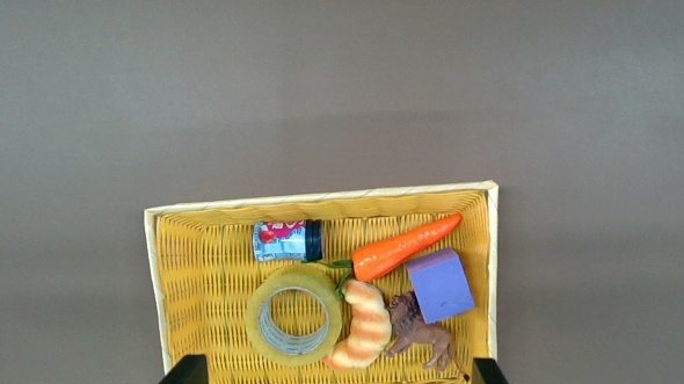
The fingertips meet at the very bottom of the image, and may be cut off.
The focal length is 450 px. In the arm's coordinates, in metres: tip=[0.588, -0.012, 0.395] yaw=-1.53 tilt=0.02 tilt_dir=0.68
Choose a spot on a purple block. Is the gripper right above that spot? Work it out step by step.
Purple block: at (436, 273)
Spot straight below the gripper: (366, 222)
Gap right in the picture: about 0.079 m
Gap up in the picture: about -0.050 m
Picture right, in the arm's axes = (cos(yaw), sin(yaw)) = (cos(-1.53), sin(-1.53)) = (0.041, -0.999)
Picture up, in the arm's axes = (-sin(yaw), cos(yaw)) = (0.999, 0.041)
Move = gap right * picture right + gap up * picture up = 0.079 * (0.041, -0.999) + (-0.050) * (0.999, 0.041) = (-0.047, -0.081) m
Target = tip + move = (0.588, -0.012) + (-0.047, -0.081) = (0.541, -0.093) m
Length of the move = sqrt((-0.047)^2 + (-0.081)^2) = 0.094 m
Lined up (within 0.02 m)? 0.094 >= 0.02, so no
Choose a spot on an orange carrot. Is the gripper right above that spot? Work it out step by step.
Orange carrot: at (375, 260)
Spot straight below the gripper: (366, 222)
Gap right in the picture: about 0.009 m
Gap up in the picture: about -0.040 m
Picture right, in the arm's axes = (cos(yaw), sin(yaw)) = (cos(-1.53), sin(-1.53)) = (0.041, -0.999)
Picture up, in the arm's axes = (-sin(yaw), cos(yaw)) = (0.999, 0.041)
Move = gap right * picture right + gap up * picture up = 0.009 * (0.041, -0.999) + (-0.040) * (0.999, 0.041) = (-0.040, -0.011) m
Target = tip + move = (0.588, -0.012) + (-0.040, -0.011) = (0.548, -0.023) m
Length of the move = sqrt((-0.040)^2 + (-0.011)^2) = 0.041 m
Lined up (within 0.02 m)? 0.041 >= 0.02, so no
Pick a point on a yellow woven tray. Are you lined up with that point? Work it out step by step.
Yellow woven tray: at (204, 267)
Spot straight below the gripper: (366, 222)
Gap right in the picture: about -0.204 m
Gap up in the picture: about -0.054 m
Picture right, in the arm's axes = (cos(yaw), sin(yaw)) = (cos(-1.53), sin(-1.53)) = (0.041, -0.999)
Picture up, in the arm's axes = (-sin(yaw), cos(yaw)) = (0.999, 0.041)
Move = gap right * picture right + gap up * picture up = -0.204 * (0.041, -0.999) + (-0.054) * (0.999, 0.041) = (-0.062, 0.202) m
Target = tip + move = (0.588, -0.012) + (-0.062, 0.202) = (0.526, 0.190) m
Length of the move = sqrt((-0.062)^2 + 0.202^2) = 0.211 m
Lined up (within 0.02 m)? 0.211 >= 0.02, so no
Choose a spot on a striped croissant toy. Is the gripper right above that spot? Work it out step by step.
Striped croissant toy: at (369, 335)
Spot straight below the gripper: (366, 222)
Gap right in the picture: about 0.002 m
Gap up in the picture: about -0.132 m
Picture right, in the arm's axes = (cos(yaw), sin(yaw)) = (cos(-1.53), sin(-1.53)) = (0.041, -0.999)
Picture up, in the arm's axes = (-sin(yaw), cos(yaw)) = (0.999, 0.041)
Move = gap right * picture right + gap up * picture up = 0.002 * (0.041, -0.999) + (-0.132) * (0.999, 0.041) = (-0.132, -0.007) m
Target = tip + move = (0.588, -0.012) + (-0.132, -0.007) = (0.456, -0.019) m
Length of the move = sqrt((-0.132)^2 + (-0.007)^2) = 0.132 m
Lined up (within 0.02 m)? 0.132 >= 0.02, so no
